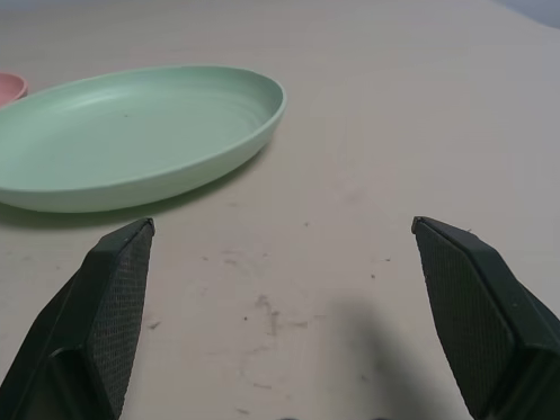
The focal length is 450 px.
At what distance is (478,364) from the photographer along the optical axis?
92 mm

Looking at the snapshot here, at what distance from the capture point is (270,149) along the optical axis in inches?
10.51

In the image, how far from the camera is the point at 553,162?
23.9 centimetres

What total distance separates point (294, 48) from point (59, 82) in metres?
0.23

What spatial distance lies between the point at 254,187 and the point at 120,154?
9.3 cm

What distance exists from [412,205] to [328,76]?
0.648 ft

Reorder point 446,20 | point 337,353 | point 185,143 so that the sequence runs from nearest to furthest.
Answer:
point 337,353
point 185,143
point 446,20

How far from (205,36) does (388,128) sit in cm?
32.2

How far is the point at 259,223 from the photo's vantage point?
0.675 feet

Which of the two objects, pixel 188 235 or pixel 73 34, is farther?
pixel 73 34

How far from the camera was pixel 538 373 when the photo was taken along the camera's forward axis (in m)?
0.08

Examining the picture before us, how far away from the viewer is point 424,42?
0.44m

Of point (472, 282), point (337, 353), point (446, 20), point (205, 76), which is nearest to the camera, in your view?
point (472, 282)

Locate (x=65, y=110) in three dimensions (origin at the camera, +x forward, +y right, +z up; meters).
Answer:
(0.319, -0.160, 0.074)

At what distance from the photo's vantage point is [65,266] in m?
0.18

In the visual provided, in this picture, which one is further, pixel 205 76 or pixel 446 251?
pixel 205 76

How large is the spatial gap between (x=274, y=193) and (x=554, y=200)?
13.0 centimetres

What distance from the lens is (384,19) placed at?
0.52 metres

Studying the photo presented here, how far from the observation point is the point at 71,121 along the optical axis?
0.31 metres

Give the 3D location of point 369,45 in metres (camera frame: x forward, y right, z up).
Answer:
(0.442, 0.087, 0.162)

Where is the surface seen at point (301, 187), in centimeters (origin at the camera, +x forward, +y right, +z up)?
(23.0, 1.1, 1.2)

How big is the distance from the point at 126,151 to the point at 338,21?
362mm

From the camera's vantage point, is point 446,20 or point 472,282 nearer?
point 472,282
